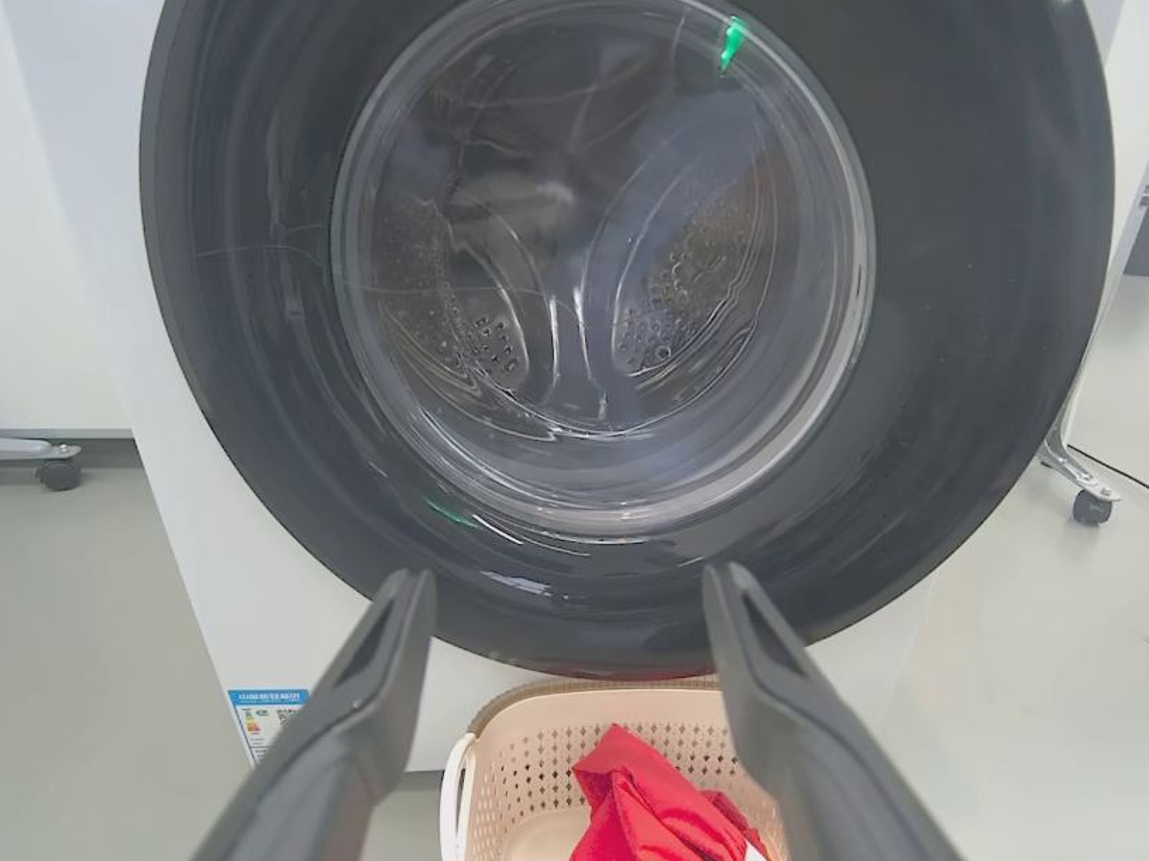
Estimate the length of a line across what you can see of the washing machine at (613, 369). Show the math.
Real size ≈ 52.3 cm
Endpoints: (113, 369), (1076, 369)
Size in the image = 1076 − 113 = 963 px
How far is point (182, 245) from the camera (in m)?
0.359
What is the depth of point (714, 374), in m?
0.463
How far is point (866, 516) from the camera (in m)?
0.390
